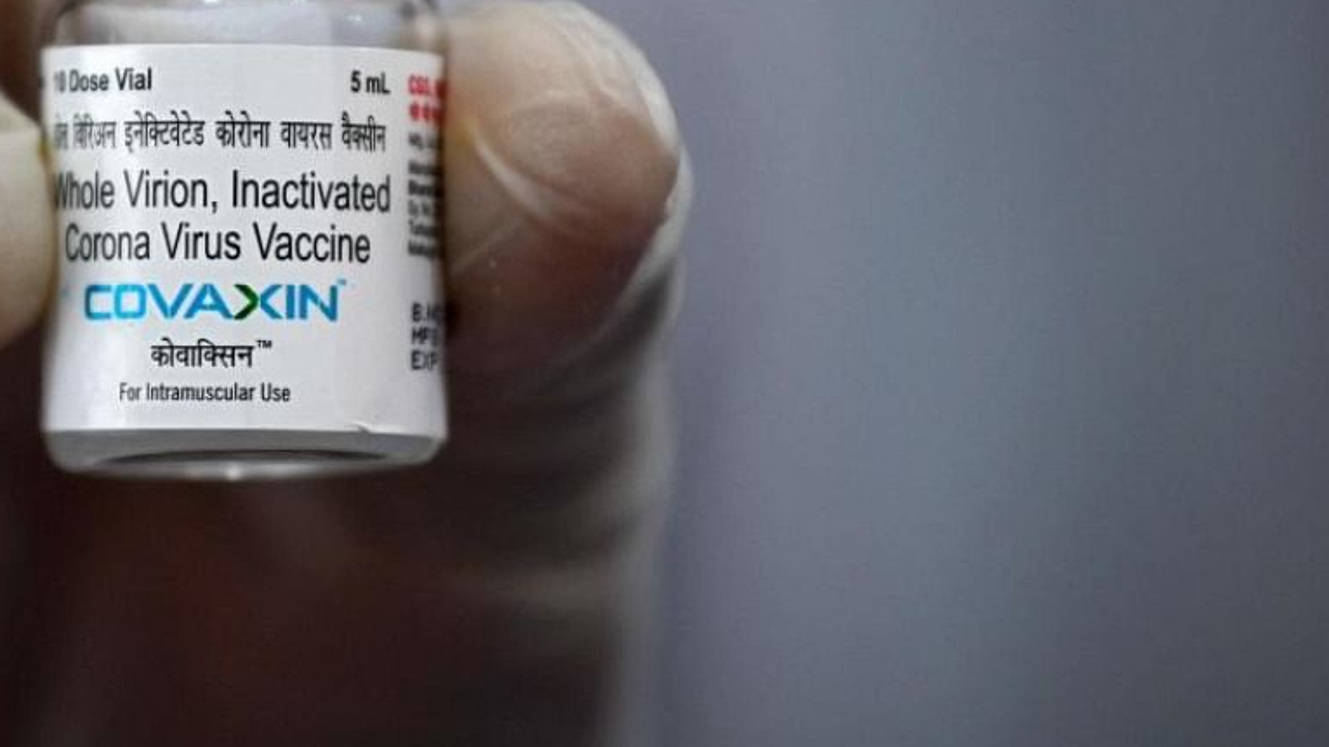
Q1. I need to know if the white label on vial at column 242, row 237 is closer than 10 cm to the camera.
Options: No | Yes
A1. No

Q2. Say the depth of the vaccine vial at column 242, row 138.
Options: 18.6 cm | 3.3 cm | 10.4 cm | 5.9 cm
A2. 18.6 cm

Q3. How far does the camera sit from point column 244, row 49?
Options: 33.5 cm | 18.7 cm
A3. 18.7 cm

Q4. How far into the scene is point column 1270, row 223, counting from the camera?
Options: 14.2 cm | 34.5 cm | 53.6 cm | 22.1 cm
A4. 22.1 cm

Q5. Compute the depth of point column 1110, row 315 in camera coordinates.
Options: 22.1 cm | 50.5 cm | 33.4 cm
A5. 22.1 cm

